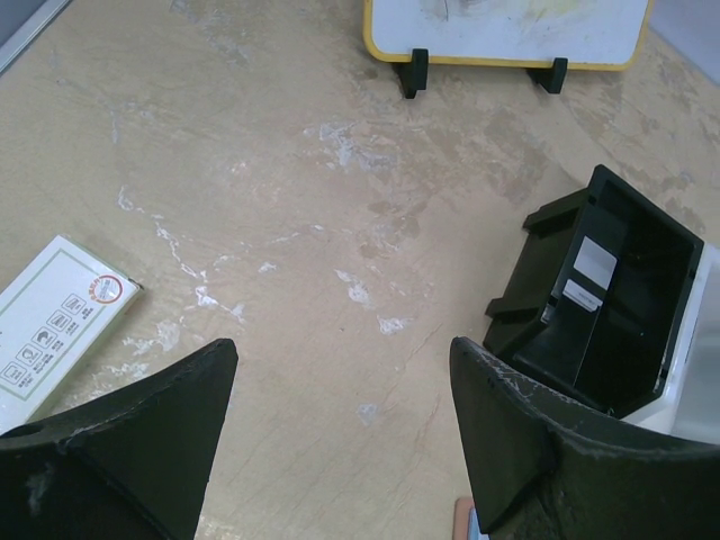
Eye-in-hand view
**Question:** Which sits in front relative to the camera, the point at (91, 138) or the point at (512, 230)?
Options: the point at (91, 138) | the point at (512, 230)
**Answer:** the point at (91, 138)

